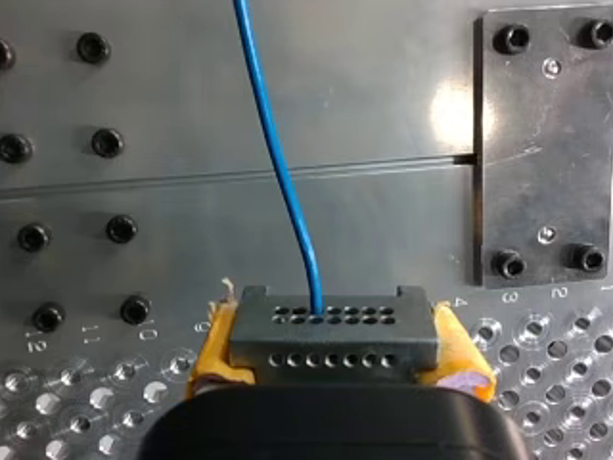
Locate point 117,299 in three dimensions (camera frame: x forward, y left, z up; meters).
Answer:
(0.213, 0.069, -0.026)

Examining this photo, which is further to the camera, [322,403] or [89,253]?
[89,253]

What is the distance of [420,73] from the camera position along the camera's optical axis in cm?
20.3

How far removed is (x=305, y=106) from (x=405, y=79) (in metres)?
0.036

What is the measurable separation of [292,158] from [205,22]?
0.053m

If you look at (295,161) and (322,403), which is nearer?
(322,403)

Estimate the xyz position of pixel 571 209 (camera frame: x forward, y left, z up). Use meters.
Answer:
(0.214, -0.099, 0.008)

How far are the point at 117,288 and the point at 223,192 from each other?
0.172ft

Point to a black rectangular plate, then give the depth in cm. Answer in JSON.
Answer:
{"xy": [543, 144], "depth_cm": 20.7}

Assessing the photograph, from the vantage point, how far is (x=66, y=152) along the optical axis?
0.657 feet

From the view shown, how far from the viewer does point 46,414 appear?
8.71 inches

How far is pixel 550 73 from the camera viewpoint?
0.665ft

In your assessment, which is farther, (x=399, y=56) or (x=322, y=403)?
(x=399, y=56)

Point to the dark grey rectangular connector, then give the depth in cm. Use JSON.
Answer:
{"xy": [334, 330], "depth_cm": 11.1}

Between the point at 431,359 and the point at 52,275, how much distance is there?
0.500 ft

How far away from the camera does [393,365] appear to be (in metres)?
0.109

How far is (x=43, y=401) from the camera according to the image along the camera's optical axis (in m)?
0.220

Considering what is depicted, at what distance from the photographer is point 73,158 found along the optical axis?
7.91 inches

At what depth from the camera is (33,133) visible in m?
0.198
